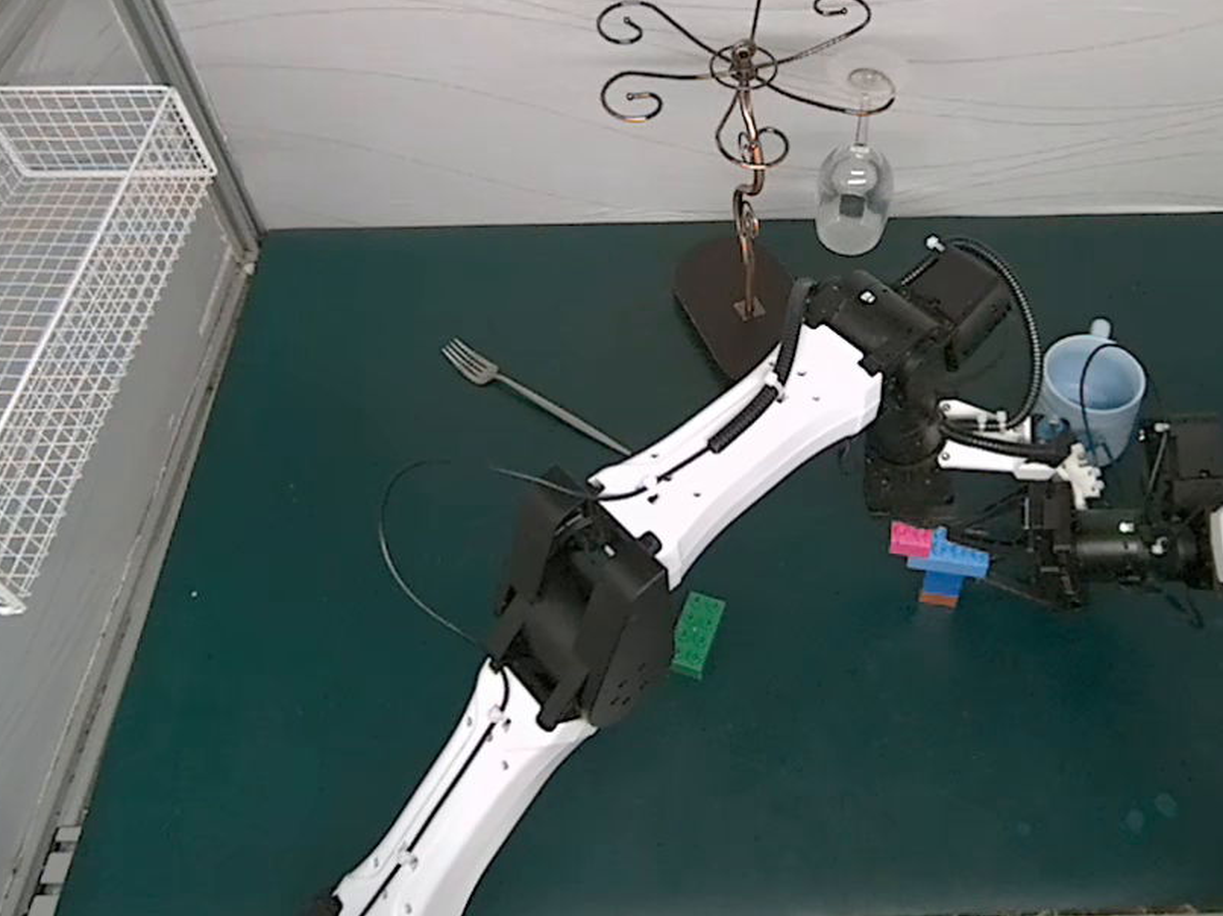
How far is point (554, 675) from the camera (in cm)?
60.7
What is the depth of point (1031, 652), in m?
0.939
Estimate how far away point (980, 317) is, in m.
0.760
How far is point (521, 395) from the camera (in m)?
1.108
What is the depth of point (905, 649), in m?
0.943
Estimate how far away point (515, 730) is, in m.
0.614
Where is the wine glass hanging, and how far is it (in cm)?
(856, 194), 100.3 cm
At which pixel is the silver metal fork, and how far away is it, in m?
(471, 363), 1.133 m
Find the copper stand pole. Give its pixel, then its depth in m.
(744, 73), 0.916 m
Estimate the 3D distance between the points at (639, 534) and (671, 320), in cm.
60.9
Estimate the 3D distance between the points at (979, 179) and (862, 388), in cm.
63.4
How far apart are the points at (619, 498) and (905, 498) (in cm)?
28.3
